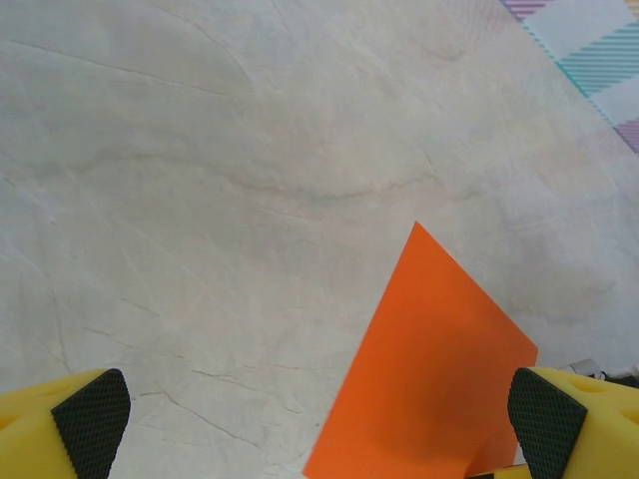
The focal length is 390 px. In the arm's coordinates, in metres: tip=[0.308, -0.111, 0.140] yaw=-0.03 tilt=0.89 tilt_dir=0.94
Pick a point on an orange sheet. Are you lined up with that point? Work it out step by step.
Orange sheet: pixel (417, 411)
Where the gripper would land, going straight down: (170, 363)
Offset right in the image ≈ 0.170 m
Offset up in the image ≈ -0.039 m
Image right, in the arm's axes = (cos(yaw), sin(yaw)) = (cos(-0.03), sin(-0.03)) = (1.000, -0.030)
Image up, in the arm's axes = (-sin(yaw), cos(yaw)) = (0.030, 1.000)
Move = offset right * image right + offset up * image up = 0.170 * (1.000, -0.030) + (-0.039) * (0.030, 1.000) = (0.169, -0.044) m
New position = tip + move = (0.308, -0.111) + (0.169, -0.044) = (0.477, -0.155) m
Length of the move = sqrt(0.169^2 + (-0.044)^2) = 0.175 m
Lined up (within 0.02 m)? 0.175 >= 0.02, so no
